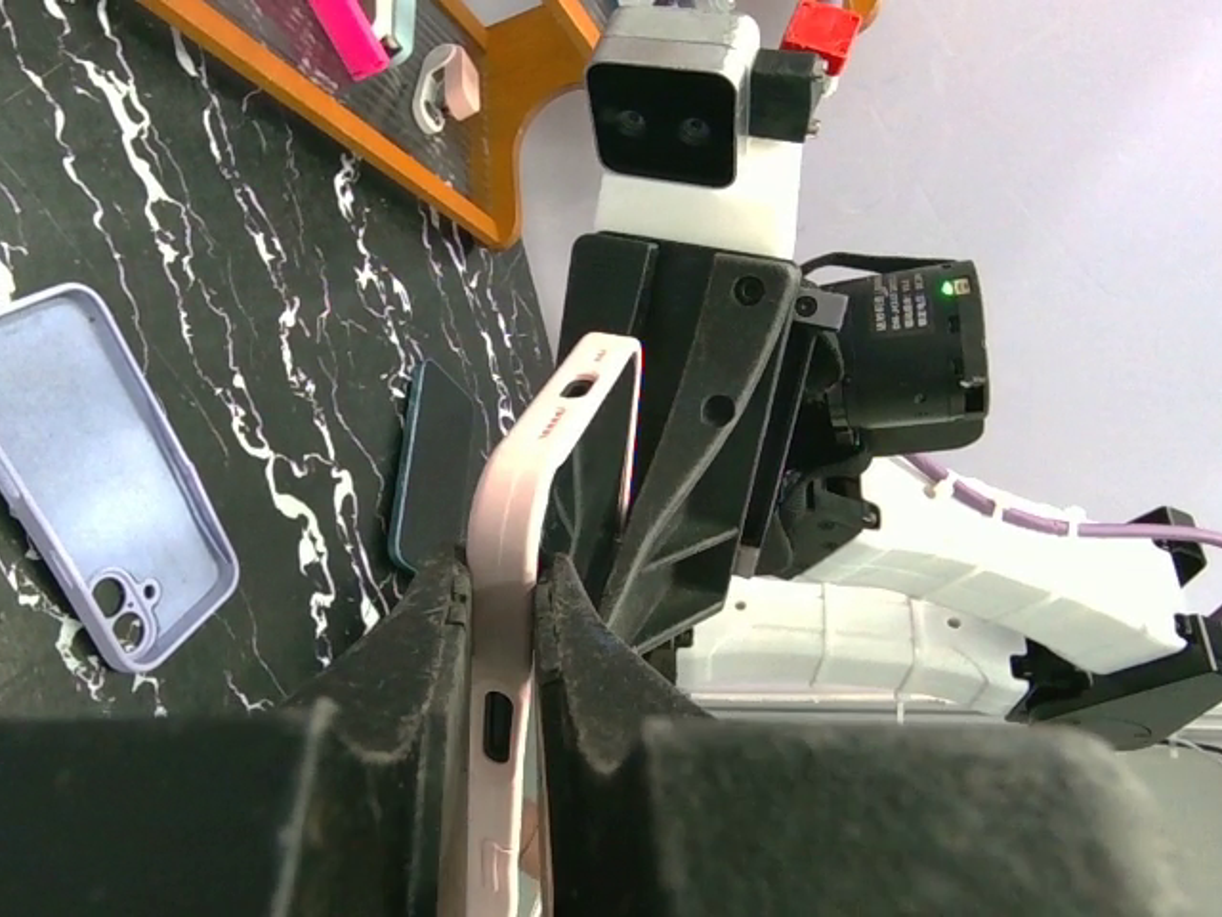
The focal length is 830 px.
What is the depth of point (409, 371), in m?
0.553
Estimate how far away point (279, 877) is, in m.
0.030
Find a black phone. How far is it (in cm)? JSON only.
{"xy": [438, 476], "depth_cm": 56.0}
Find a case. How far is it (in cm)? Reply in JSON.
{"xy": [33, 371], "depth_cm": 31.6}
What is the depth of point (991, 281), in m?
0.629
